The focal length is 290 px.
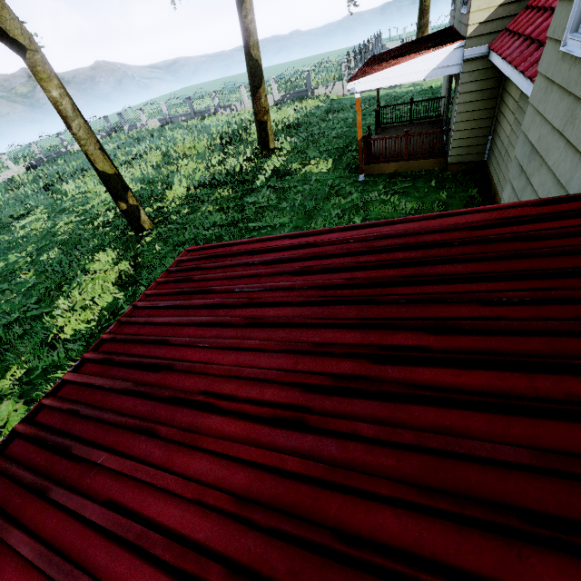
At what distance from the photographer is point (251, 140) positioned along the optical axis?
19.3 meters

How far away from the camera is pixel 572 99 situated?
2.12 metres

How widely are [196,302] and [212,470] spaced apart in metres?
1.23

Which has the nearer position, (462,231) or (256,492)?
(256,492)

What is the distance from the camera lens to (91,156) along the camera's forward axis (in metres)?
9.96

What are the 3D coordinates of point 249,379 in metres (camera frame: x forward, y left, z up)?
(1.47, 0.21, -0.45)

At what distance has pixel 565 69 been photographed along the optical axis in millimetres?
2240

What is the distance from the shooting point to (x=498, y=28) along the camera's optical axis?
7383 millimetres

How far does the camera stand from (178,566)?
3.13ft

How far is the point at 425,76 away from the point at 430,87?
49.3 ft

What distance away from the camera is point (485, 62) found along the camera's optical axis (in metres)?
7.87

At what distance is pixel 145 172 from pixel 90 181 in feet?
13.7

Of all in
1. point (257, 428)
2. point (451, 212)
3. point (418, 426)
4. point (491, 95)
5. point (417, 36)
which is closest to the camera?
point (418, 426)

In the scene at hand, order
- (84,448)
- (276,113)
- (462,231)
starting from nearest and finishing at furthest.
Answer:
(84,448) → (462,231) → (276,113)

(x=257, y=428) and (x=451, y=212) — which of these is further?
(x=451, y=212)

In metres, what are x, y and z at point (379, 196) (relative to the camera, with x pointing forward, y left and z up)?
(9.84, -3.03, 3.18)

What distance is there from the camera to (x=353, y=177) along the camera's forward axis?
10969 mm

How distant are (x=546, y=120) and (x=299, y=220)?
7.55 meters

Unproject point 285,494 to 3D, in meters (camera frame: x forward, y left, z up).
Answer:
(1.02, 0.02, -0.72)

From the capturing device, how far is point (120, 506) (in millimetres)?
1196

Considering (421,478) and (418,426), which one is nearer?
(421,478)

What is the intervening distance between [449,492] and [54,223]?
1889 cm

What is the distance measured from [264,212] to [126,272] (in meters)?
5.10
